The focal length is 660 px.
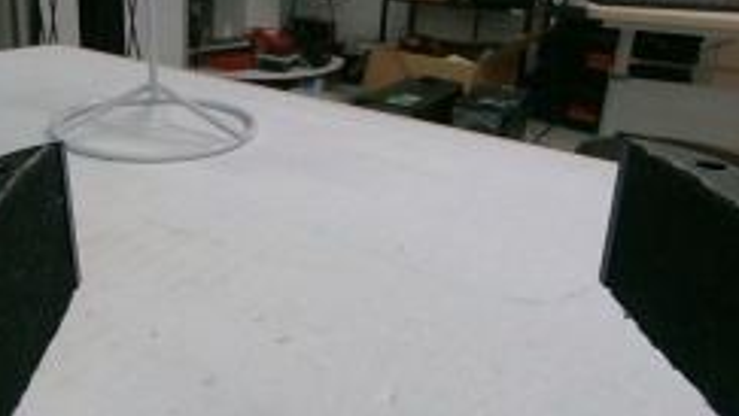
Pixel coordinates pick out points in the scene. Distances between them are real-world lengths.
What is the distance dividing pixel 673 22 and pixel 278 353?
132.7 centimetres

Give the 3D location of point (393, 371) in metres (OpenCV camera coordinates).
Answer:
(0.007, 0.052, 0.221)

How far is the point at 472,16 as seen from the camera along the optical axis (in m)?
3.235

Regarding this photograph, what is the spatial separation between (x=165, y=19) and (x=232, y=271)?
8.331ft

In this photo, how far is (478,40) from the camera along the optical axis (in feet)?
10.561

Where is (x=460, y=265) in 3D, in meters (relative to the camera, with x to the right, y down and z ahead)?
(0.037, 0.024, 0.293)

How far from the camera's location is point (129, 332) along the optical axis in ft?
0.729

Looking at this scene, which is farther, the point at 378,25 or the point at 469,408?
the point at 378,25

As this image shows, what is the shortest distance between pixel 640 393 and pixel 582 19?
2.712m

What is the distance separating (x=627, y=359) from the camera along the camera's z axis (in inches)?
9.57

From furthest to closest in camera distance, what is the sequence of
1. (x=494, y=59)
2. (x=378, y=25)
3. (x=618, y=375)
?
(x=378, y=25)
(x=494, y=59)
(x=618, y=375)

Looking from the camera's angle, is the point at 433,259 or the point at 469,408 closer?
the point at 469,408

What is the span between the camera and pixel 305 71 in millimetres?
3075

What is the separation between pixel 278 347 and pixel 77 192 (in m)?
0.163

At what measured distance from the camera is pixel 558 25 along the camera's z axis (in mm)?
2743

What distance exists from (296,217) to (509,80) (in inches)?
103.92

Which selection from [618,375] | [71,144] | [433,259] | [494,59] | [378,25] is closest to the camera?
[618,375]

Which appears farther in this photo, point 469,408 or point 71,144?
point 71,144

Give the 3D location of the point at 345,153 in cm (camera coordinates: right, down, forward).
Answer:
(-1.7, -3.5, 41.6)

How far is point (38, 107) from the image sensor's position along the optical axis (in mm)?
456

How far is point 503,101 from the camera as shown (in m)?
1.874

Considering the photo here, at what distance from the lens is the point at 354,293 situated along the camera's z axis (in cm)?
26.4

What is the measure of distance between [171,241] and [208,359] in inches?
3.39
